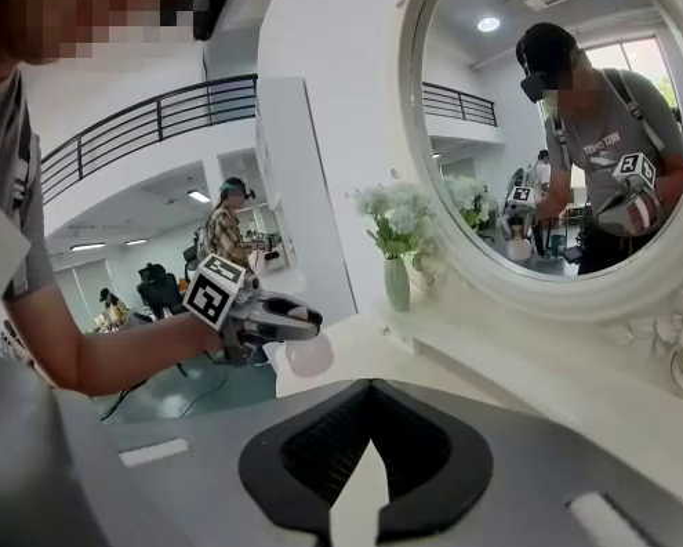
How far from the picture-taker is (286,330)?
0.972 ft

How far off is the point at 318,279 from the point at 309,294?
10.3 centimetres

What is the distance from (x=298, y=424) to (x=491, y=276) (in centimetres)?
37.4

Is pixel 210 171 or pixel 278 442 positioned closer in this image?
pixel 278 442

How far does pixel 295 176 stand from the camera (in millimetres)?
1034

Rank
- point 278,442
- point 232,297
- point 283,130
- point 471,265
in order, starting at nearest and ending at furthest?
point 278,442 → point 232,297 → point 471,265 → point 283,130

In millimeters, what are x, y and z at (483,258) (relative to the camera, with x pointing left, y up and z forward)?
(-252, 26, 320)

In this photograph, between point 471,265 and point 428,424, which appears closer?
point 428,424

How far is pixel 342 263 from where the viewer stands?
119.6 centimetres

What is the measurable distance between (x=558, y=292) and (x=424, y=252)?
0.273 m

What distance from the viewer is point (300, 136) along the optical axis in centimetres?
98.1

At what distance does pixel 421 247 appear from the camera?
1.423 ft

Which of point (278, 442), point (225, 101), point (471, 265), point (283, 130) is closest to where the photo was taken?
point (278, 442)

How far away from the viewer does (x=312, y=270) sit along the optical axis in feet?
3.865

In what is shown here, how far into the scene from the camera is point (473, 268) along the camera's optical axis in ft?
1.127

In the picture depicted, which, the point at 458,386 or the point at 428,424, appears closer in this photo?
the point at 428,424

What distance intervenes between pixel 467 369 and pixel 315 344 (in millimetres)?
256

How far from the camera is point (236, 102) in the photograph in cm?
247.8

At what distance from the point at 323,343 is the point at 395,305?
21.0 centimetres

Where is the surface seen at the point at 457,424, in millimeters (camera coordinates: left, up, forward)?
(-42, -57, 61)

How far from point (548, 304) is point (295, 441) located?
362 mm

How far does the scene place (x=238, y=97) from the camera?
2441mm

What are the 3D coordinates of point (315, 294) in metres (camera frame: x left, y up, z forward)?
(0.154, -0.125, 1.222)
